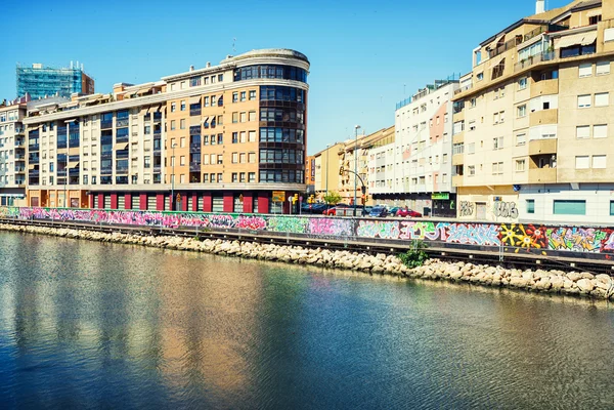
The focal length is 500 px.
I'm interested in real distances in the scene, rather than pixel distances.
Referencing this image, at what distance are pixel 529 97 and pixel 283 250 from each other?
31.9 m

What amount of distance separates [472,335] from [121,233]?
178 feet

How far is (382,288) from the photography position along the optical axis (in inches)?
1399

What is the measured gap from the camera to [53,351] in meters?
22.0

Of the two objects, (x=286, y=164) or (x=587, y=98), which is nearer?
(x=587, y=98)

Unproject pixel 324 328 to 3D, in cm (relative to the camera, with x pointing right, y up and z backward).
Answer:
(93, -637, -2594)

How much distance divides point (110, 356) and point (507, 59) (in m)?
55.5

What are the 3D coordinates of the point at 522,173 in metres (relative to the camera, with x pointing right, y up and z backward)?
(24.40, 3.54, -56.84)

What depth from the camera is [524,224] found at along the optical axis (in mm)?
37688

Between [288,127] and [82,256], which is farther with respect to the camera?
[288,127]

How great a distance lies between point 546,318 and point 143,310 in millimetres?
22838

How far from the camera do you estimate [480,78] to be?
66812mm

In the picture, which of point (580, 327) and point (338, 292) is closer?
point (580, 327)

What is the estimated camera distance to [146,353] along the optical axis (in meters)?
21.9

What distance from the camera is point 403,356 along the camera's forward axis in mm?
22000

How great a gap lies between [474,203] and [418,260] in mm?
32392

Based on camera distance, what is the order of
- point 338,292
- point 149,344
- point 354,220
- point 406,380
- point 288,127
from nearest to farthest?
point 406,380, point 149,344, point 338,292, point 354,220, point 288,127

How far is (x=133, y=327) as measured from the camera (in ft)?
84.4

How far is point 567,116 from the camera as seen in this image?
51.0 metres

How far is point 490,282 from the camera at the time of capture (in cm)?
3594

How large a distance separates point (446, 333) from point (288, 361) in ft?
28.5

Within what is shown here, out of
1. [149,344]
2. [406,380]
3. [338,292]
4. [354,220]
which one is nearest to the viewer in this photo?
[406,380]

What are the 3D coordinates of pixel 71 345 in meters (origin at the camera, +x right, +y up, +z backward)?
(-10.67, -6.37, -22.70)
